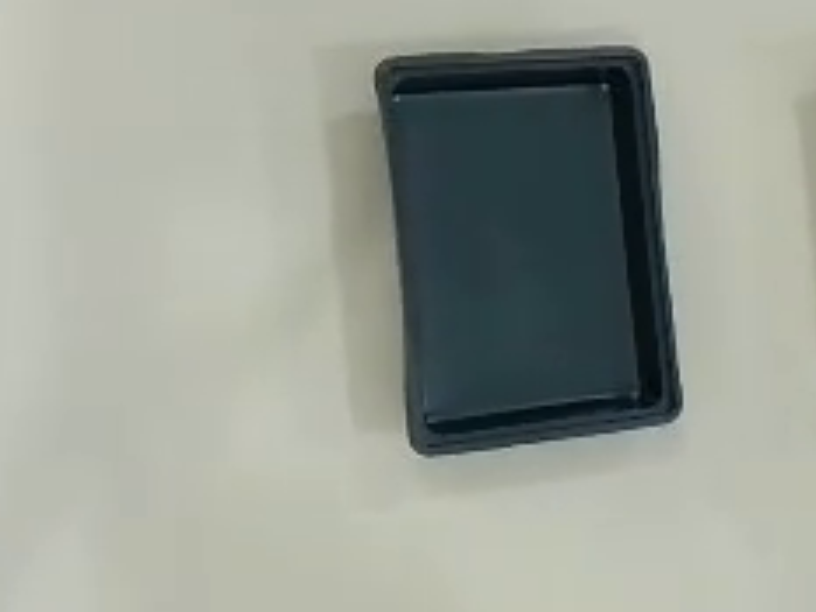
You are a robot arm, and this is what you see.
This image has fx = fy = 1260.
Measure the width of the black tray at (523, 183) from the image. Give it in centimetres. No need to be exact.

13 centimetres.

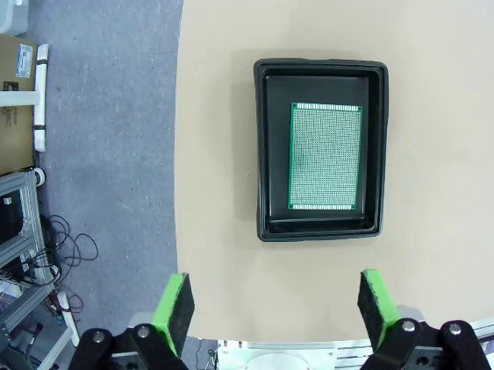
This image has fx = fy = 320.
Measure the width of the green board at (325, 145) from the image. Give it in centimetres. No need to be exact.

8 centimetres.

